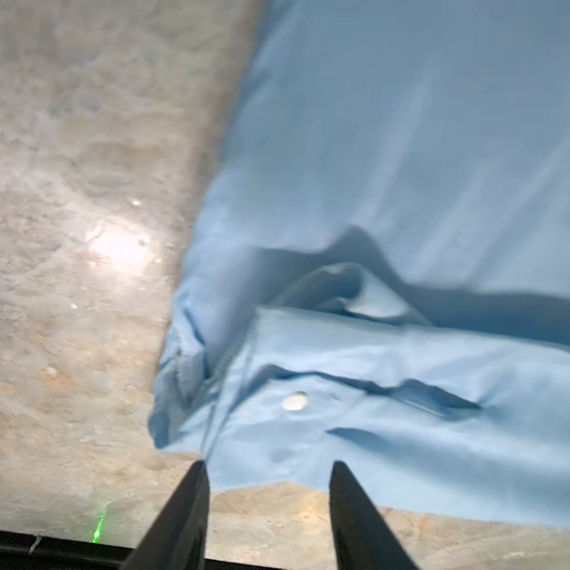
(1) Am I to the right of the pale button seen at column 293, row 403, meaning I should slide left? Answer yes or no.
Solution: no
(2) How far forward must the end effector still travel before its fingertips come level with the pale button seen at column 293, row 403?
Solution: about 40 millimetres
